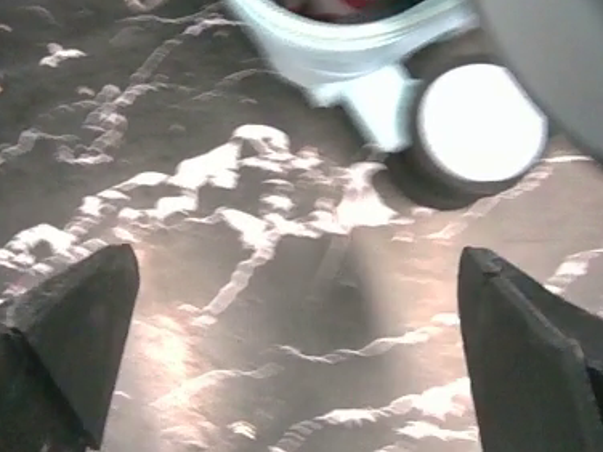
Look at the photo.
Q: depth of the spot at column 223, row 404 relative to the spot at column 343, row 16, how much more
[metres] No need to be exact.
A: about 0.12m
Q: What's the 3D distance the spot at column 223, row 404 to the spot at column 412, row 356 (metres)? No need to be exact.
A: about 0.08m
Q: Depth-wise, the spot at column 334, row 117 or the spot at column 582, row 80: which comes first?
A: the spot at column 582, row 80
Q: In this picture, how far from the camera is the spot at column 480, row 117 (metres)? No need to be exact.
A: about 0.25m
Q: What depth does the camera see the spot at column 412, row 356 at (metres)? No need to be exact.
A: about 0.30m
